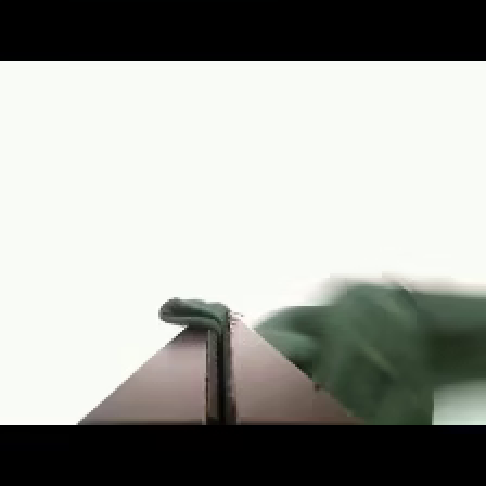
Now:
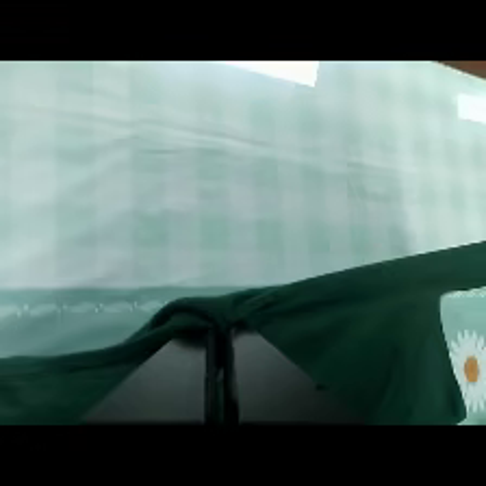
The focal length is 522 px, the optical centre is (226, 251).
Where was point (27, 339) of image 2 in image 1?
out of view
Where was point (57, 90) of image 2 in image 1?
out of view
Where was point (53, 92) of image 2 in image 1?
out of view
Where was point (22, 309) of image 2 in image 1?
out of view
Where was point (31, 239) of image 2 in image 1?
out of view
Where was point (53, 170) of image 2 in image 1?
out of view
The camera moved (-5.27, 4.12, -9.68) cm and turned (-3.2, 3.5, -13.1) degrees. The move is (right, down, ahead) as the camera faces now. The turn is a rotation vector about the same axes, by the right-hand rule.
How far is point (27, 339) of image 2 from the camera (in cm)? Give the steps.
Match in image 1: out of view, so can't triangulate
Depth ≈ 44.3 cm
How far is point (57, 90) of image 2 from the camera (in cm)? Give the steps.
Match in image 1: out of view, so can't triangulate
Depth ≈ 50.3 cm
